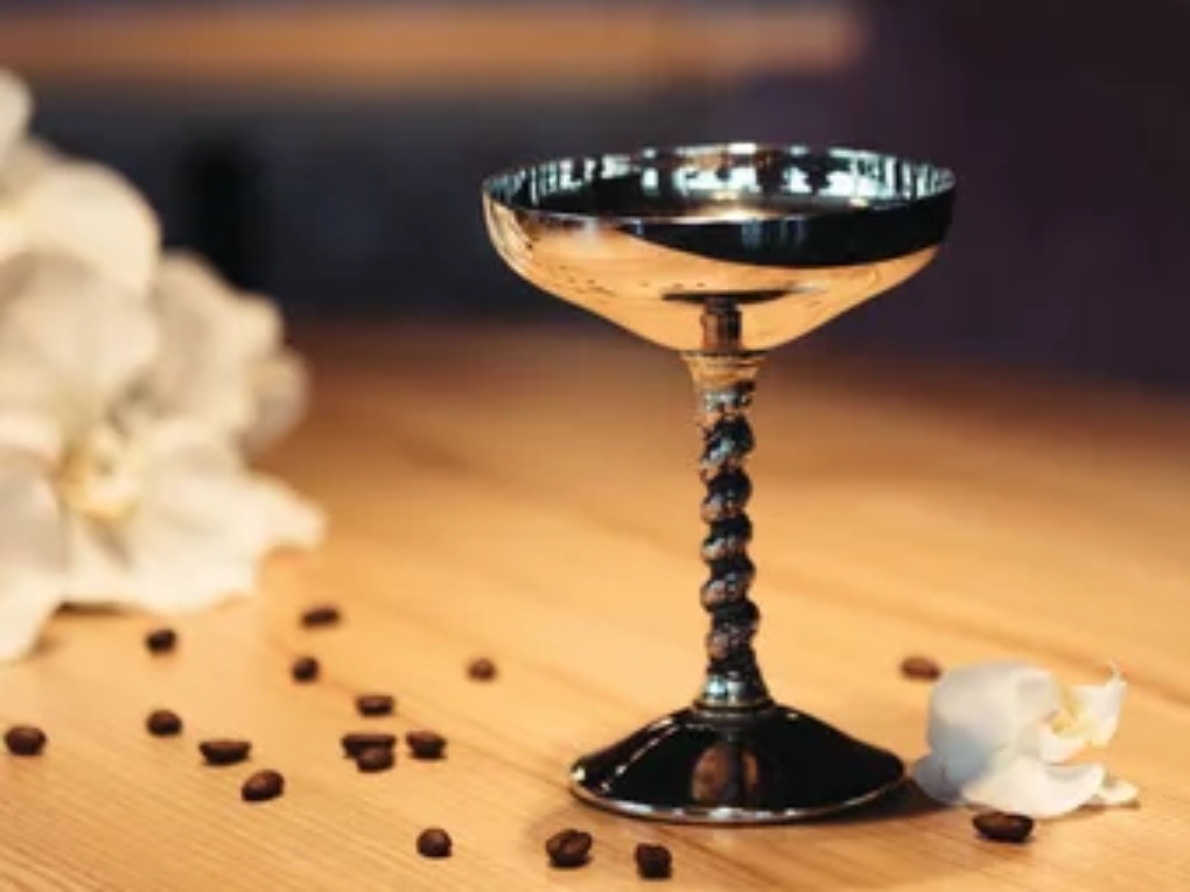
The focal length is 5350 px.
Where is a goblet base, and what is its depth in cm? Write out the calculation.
Pixel: (736, 771)
Endpoints: (572, 774), (901, 767)
Apparent size = sqrt((901 - 572)^2 + (774 - 767)^2) = 329 px
True size ≈ 6.9 cm
Depth = focal length * true size / apparent size = 5350 * 6.9 / 329 = 112.2 cm
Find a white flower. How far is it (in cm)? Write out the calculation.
Pixel: (1020, 739)
Endpoints: (929, 732), (1135, 788)
Apparent size = sqrt((1135 - 929)^2 + (788 - 732)^2) = 213 px
True size ≈ 4.4 cm
Depth = focal length * true size / apparent size = 5350 * 4.4 / 213 = 110.5 cm
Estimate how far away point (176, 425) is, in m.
1.299
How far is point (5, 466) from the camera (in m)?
1.234
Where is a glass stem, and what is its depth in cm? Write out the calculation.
Pixel: (726, 536)
Endpoints: (722, 351), (733, 718)
Apparent size = sqrt((733 - 722)^2 + (718 - 351)^2) = 367 px
True size ≈ 7.8 cm
Depth = focal length * true size / apparent size = 5350 * 7.8 / 367 = 113.7 cm
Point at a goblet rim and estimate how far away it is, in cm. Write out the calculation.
Pixel: (712, 152)
Endpoints: (484, 180), (946, 166)
Apparent size = sqrt((946 - 484)^2 + (180 - 166)^2) = 462 px
True size ≈ 9.9 cm
Depth = focal length * true size / apparent size = 5350 * 9.9 / 462 = 114.6 cm
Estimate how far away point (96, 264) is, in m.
1.271
